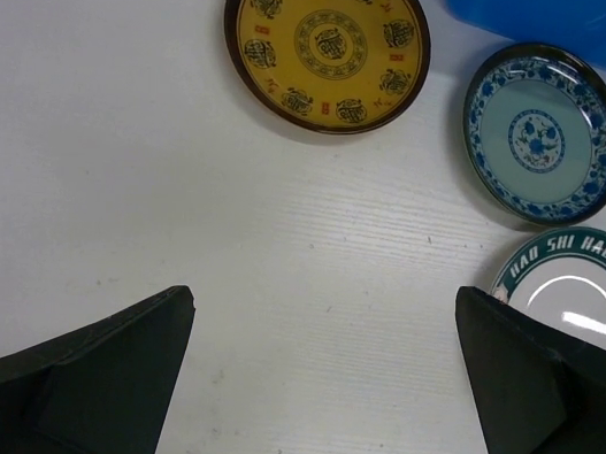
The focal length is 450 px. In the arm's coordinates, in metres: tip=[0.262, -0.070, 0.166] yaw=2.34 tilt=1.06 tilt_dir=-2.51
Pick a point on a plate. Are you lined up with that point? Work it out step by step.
Plate: pixel (328, 39)
Going straight down, the gripper lands at: (282, 306)
Gap right in the picture ≈ 0.029 m
Gap up in the picture ≈ 0.194 m
Picture right, in the arm's axes = (cos(yaw), sin(yaw)) = (cos(2.34), sin(2.34)) = (-0.696, 0.718)
Picture up, in the arm's axes = (-sin(yaw), cos(yaw)) = (-0.718, -0.696)
Move = gap right × picture right + gap up × picture up = 0.029 × (-0.696, 0.718) + 0.194 × (-0.718, -0.696) = (-0.159, -0.114) m
Target = tip + move = (0.262, -0.070) + (-0.159, -0.114) = (0.103, -0.184) m
Distance to move = √((-0.159)² + (-0.114)²) = 0.196 m
Lined up (within 0.02 m)? 0.196 ≥ 0.02, so no
